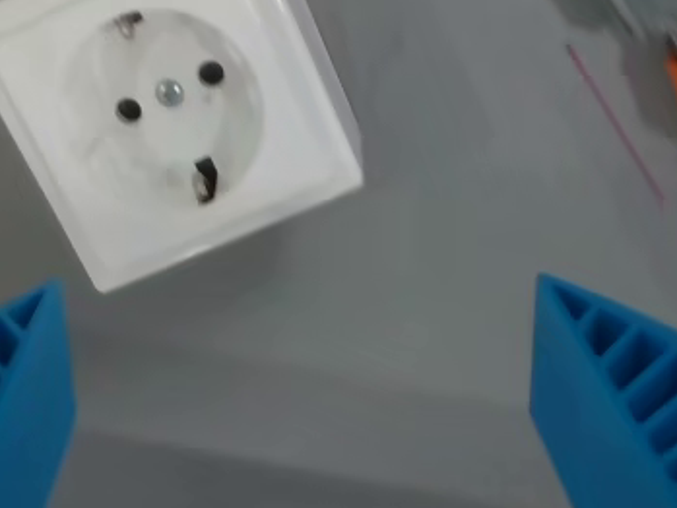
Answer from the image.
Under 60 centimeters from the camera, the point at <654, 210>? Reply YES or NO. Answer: YES
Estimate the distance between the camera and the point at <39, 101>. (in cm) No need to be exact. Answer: 22
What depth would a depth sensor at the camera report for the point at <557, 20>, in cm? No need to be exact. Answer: 27
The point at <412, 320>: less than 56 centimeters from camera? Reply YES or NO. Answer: YES
